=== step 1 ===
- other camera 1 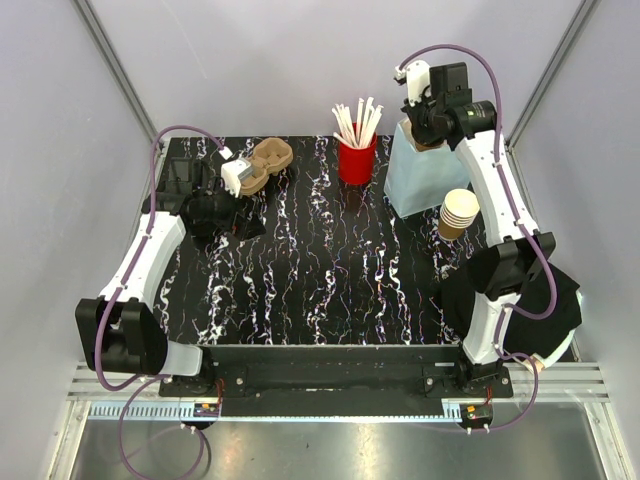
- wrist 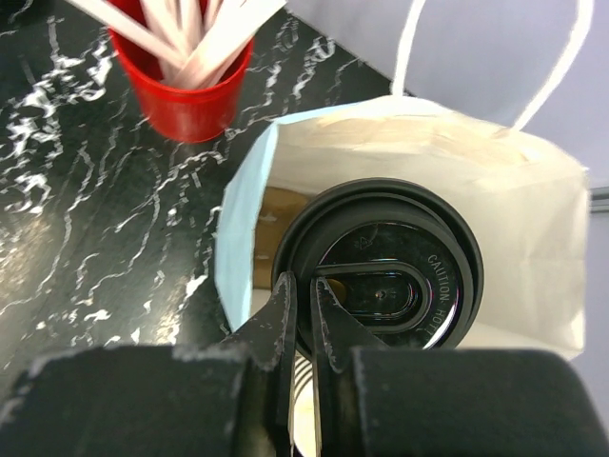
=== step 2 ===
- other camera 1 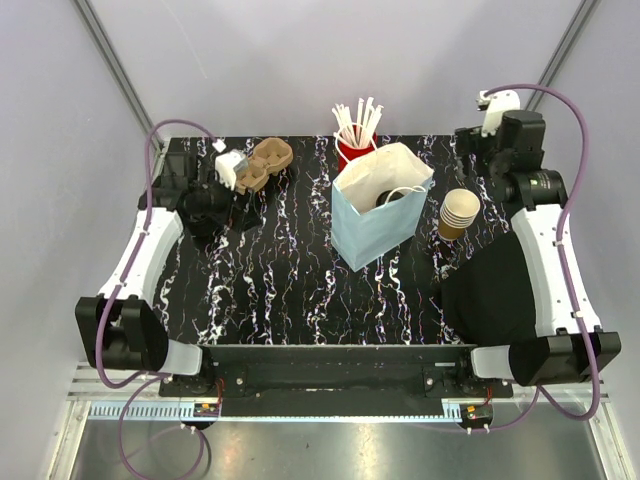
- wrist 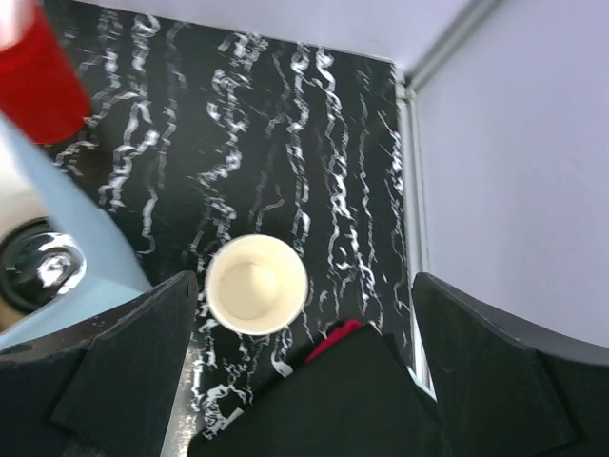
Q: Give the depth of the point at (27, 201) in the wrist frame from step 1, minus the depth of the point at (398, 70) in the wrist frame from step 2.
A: -9.2 inches
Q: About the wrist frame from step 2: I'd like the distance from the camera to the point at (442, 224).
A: Around 21.2 inches
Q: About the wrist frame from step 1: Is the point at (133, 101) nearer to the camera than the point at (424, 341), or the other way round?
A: The point at (424, 341)
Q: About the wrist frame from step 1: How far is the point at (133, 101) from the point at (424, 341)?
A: Around 15.5 inches
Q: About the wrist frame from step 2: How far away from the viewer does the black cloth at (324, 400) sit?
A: Around 15.9 inches
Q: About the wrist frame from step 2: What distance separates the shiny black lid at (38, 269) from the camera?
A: Around 11.8 inches
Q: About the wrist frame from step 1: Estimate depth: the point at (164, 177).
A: Around 16.2 inches
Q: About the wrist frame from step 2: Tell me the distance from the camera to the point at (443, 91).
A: Around 21.9 inches
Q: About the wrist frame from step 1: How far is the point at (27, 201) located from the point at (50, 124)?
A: Around 3.3 inches
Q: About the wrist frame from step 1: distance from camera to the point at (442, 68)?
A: Around 17.1 inches
